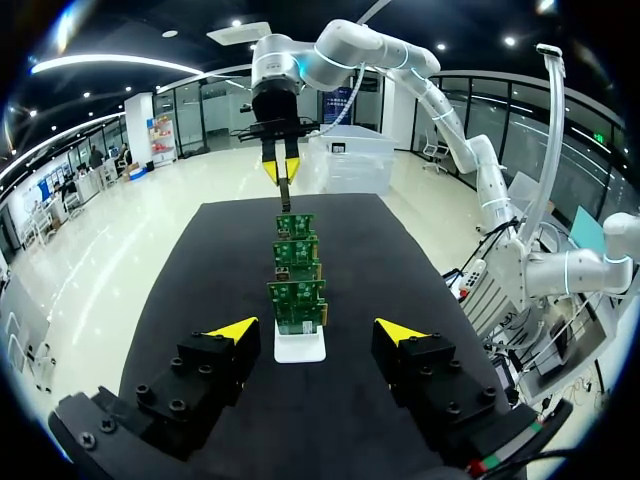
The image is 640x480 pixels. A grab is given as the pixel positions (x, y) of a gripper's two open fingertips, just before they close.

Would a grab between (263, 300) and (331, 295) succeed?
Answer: Yes

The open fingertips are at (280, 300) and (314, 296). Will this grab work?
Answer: No

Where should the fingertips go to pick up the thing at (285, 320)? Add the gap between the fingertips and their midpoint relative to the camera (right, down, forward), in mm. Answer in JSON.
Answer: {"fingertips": [[265, 301], [329, 294]], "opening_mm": 79, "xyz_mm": [-30, 67, 247]}

